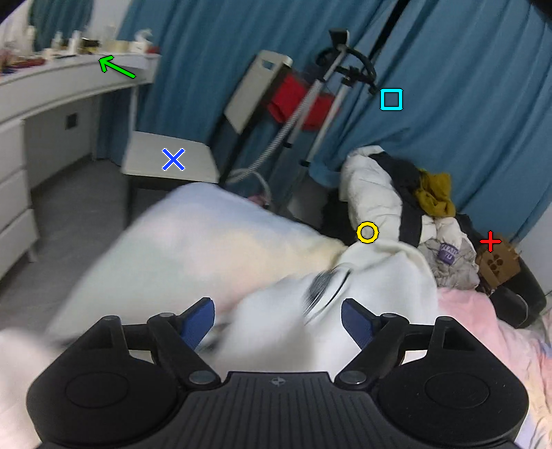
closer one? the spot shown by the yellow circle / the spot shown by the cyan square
The spot shown by the yellow circle.
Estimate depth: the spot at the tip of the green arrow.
761 mm.
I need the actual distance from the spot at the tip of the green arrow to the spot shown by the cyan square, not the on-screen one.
1449 mm.
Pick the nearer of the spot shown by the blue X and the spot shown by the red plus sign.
The spot shown by the blue X.
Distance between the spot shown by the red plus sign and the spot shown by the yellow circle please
1159 mm.
